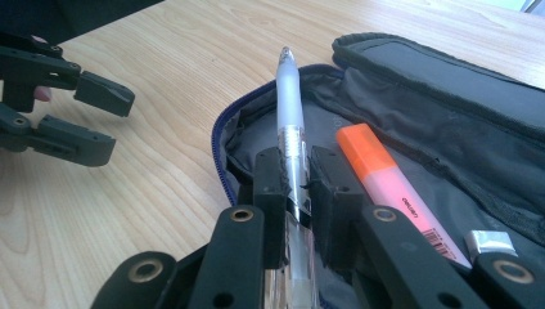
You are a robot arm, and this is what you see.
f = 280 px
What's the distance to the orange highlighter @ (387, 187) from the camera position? about 161 mm
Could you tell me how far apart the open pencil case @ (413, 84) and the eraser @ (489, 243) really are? about 107 mm
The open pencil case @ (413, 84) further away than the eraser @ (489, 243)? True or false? true
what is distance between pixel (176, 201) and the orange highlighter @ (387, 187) about 136 mm
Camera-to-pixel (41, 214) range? about 191 mm
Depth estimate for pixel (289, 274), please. about 80 mm
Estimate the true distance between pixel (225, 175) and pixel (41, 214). about 141 mm
